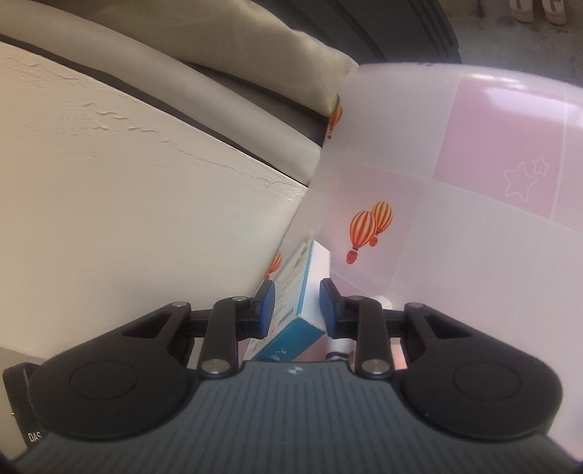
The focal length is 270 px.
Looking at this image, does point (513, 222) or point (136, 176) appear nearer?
point (513, 222)

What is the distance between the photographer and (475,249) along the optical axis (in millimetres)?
149

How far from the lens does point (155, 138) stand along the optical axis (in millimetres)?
183

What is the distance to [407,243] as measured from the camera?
0.187 meters

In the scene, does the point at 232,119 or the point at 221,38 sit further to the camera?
the point at 232,119

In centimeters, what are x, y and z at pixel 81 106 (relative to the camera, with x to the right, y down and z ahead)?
(-15.3, -8.4, 13.6)

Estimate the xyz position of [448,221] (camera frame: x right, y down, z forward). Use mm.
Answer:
(108, -2, 168)

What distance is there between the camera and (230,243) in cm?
26.1

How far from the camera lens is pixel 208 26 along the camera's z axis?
0.163m

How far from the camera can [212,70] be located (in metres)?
0.203

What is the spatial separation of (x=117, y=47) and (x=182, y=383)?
214mm

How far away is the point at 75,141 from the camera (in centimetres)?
14.4

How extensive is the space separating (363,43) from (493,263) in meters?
0.341

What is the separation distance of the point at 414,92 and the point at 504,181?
11.8 centimetres

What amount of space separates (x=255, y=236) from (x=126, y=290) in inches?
5.53

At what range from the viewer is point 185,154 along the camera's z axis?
0.203 meters

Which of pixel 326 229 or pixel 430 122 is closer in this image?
pixel 430 122

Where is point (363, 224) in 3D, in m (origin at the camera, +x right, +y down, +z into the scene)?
(0.058, 0.001, 0.221)

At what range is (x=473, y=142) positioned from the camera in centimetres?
16.3

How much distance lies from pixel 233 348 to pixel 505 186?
184mm

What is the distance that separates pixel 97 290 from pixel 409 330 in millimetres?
243

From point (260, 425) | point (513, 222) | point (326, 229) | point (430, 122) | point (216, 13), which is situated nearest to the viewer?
point (260, 425)

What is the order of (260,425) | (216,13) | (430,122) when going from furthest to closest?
1. (430,122)
2. (216,13)
3. (260,425)
